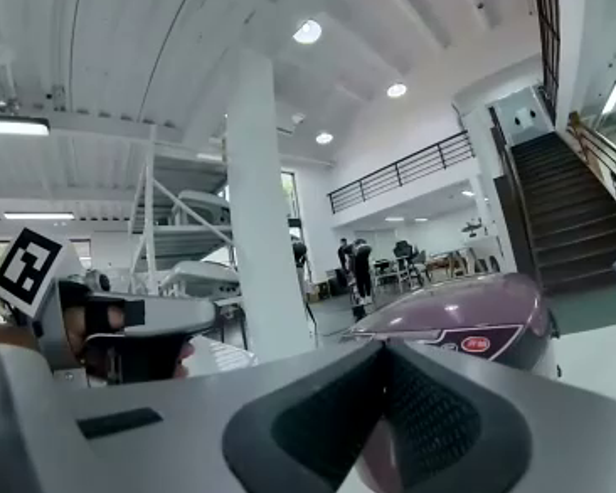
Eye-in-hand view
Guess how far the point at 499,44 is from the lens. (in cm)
412.9 centimeters
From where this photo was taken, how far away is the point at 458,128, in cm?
567.0 centimeters
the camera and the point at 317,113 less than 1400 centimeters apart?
yes
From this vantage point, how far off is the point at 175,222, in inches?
64.7 inches
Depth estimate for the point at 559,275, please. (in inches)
67.2 inches
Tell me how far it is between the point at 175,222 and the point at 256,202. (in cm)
59.6 centimeters
